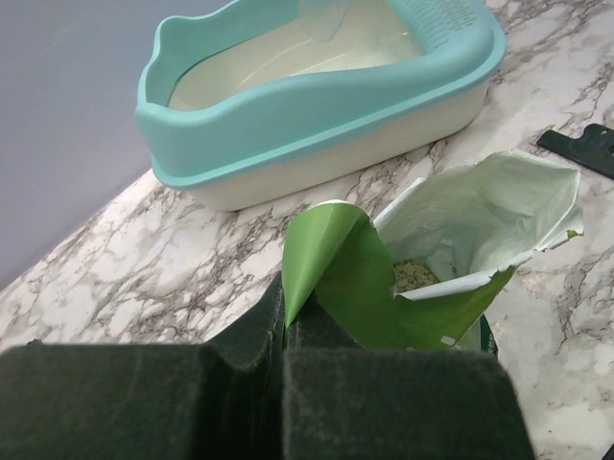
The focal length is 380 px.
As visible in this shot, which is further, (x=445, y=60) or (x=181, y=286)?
(x=181, y=286)

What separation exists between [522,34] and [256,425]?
2.212ft

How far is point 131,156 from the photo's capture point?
66.6cm

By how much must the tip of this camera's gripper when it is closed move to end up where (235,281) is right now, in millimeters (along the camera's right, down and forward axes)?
(-87, 40, 326)

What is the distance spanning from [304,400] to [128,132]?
27.99 inches

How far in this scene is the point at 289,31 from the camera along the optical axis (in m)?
0.629

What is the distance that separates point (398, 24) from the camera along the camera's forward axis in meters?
0.615

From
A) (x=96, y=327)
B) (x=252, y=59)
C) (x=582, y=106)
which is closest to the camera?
(x=582, y=106)

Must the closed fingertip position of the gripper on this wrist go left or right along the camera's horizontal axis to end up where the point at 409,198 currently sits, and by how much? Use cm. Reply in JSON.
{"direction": "right", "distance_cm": 5.4}

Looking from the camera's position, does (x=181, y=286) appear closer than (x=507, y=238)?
No

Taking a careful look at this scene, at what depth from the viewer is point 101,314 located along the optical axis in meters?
0.522

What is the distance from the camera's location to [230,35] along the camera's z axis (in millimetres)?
614

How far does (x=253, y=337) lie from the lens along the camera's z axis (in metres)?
0.084

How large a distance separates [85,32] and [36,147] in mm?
187

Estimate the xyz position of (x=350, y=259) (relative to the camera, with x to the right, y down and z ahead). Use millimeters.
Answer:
(15, 9, 133)

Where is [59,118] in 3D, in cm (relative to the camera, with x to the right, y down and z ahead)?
(-38.1, -17.8, 56.7)

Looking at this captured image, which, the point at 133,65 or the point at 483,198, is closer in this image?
the point at 483,198

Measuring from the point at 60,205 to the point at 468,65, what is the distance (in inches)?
25.74

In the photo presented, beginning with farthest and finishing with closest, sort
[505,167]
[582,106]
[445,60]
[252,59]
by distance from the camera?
1. [252,59]
2. [582,106]
3. [445,60]
4. [505,167]

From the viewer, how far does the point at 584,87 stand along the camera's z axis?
0.460m

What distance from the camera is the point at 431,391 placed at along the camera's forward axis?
32mm

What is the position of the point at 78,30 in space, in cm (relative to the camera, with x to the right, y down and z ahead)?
(-32.8, -29.0, 52.6)

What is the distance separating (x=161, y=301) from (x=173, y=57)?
381 mm

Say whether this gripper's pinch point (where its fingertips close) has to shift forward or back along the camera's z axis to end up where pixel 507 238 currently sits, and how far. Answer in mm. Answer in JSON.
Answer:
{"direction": "forward", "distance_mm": 38}

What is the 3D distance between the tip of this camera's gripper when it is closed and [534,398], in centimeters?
27.1

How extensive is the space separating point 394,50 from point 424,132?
25.0 cm

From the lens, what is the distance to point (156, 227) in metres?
0.587
